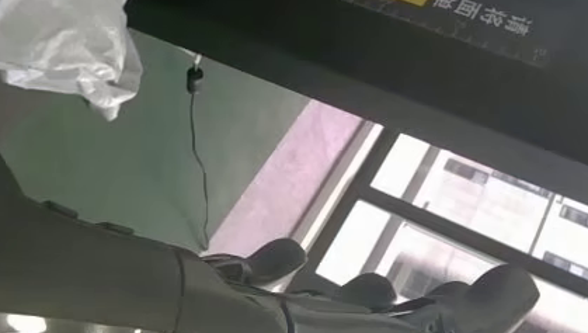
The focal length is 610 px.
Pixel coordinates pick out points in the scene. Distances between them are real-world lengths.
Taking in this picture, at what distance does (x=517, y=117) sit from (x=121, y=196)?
1.098 feet

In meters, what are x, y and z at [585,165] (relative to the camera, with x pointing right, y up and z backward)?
(0.127, 0.000, -0.250)

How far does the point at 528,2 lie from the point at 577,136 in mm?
85

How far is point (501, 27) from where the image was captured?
0.293m

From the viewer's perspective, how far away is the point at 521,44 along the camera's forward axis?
0.285 meters

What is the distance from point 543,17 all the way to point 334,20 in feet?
0.357

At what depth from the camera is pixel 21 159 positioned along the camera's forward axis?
15.67 inches

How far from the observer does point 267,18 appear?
33.1 cm

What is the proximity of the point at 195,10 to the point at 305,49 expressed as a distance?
0.074 m

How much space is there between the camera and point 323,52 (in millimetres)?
309

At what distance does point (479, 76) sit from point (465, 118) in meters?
0.025

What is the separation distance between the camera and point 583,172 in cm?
25.2

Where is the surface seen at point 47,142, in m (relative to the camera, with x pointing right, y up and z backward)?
(-0.155, 0.016, -0.408)

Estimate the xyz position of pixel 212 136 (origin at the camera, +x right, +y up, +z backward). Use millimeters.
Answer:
(-72, 28, -568)

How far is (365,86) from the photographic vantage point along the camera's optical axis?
29.5cm

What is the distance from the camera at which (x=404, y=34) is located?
11.98 inches

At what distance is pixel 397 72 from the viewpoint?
293 millimetres
